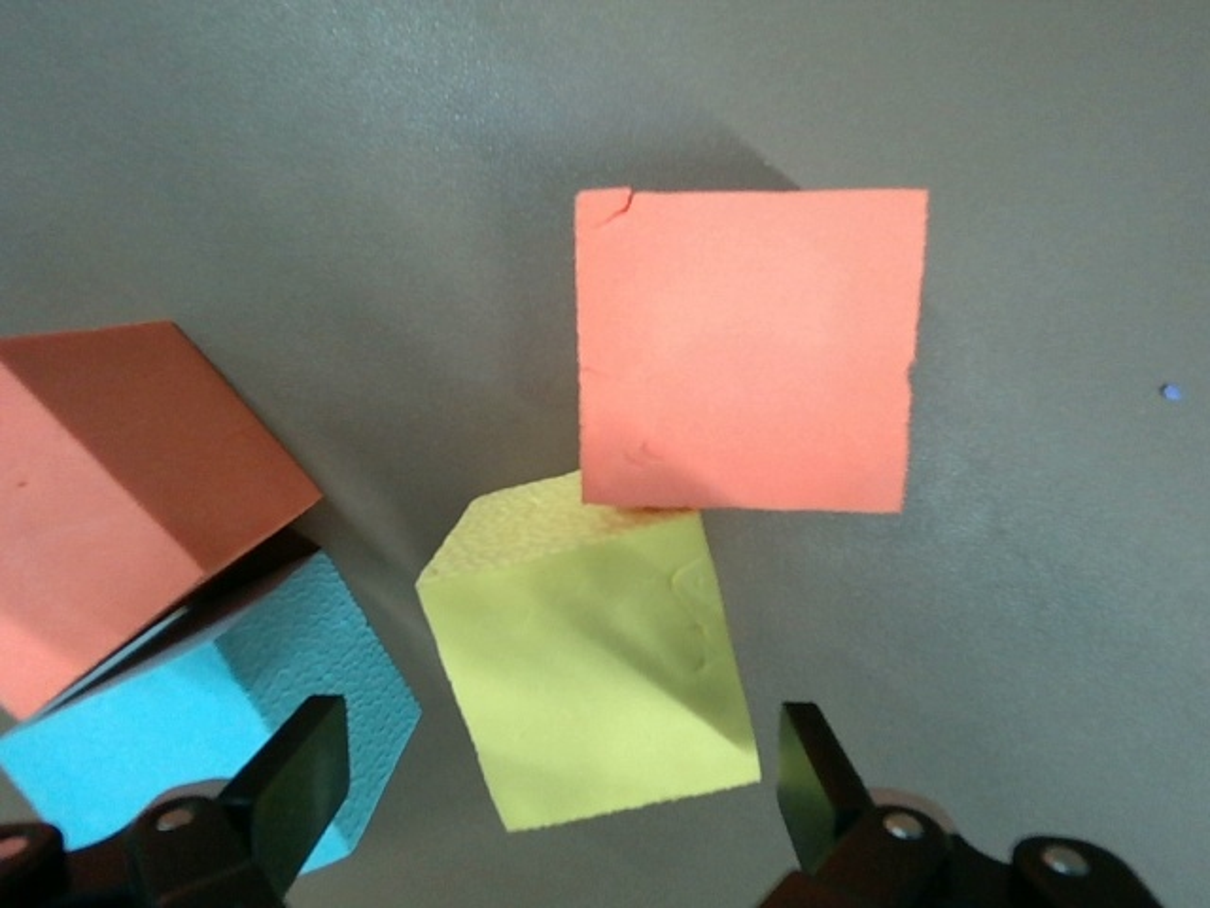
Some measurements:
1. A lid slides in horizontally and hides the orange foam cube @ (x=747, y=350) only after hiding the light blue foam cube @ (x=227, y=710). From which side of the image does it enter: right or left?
left
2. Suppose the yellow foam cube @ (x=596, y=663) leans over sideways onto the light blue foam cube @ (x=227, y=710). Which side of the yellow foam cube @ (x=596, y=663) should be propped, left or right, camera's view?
left
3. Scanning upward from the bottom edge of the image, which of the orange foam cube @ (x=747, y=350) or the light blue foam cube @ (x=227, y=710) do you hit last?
the orange foam cube
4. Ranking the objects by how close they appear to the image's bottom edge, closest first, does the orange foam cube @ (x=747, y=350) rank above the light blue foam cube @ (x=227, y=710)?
no
